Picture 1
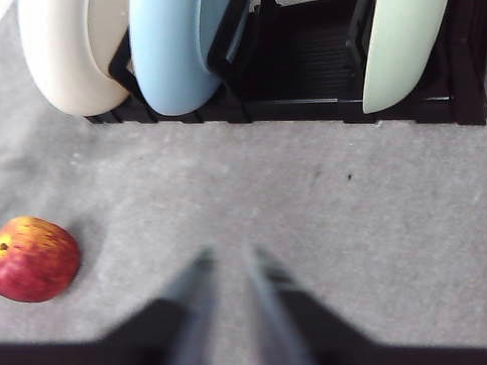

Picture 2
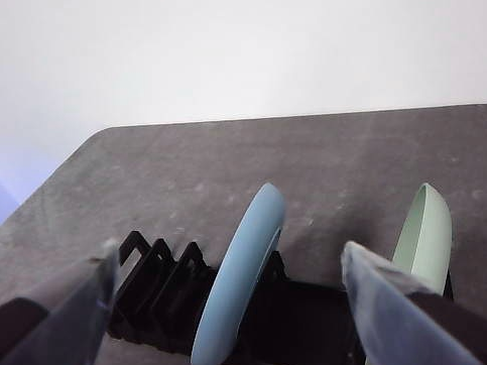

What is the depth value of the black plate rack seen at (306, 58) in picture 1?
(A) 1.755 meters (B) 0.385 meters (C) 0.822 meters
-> B
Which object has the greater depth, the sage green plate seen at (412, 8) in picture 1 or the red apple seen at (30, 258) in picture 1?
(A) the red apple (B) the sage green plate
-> A
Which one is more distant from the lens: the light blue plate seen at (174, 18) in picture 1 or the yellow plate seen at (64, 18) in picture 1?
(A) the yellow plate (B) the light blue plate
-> A
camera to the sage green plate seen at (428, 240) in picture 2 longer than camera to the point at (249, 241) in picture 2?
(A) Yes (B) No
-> B
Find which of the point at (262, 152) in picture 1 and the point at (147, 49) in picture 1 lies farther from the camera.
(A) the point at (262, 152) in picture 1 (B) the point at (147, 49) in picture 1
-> A
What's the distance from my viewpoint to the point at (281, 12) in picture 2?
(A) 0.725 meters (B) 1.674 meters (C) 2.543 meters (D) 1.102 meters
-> A
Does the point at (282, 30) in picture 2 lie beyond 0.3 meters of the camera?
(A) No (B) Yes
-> B
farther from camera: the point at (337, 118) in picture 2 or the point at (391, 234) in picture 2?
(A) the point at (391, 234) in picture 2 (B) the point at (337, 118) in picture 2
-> B
